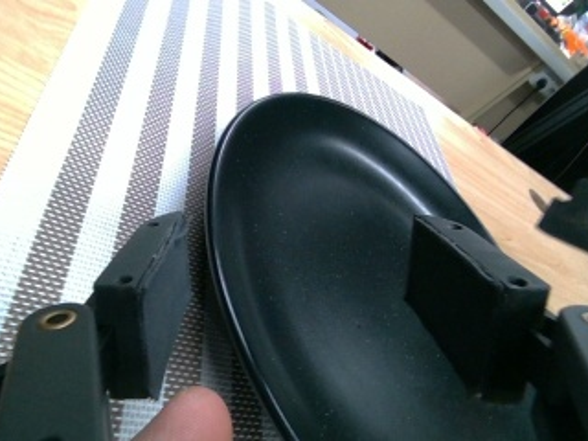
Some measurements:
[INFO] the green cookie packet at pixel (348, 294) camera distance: No green cookie packet in this image.
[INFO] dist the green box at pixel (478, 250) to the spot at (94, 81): Not in the image.
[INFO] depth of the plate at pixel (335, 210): 8.0 in.
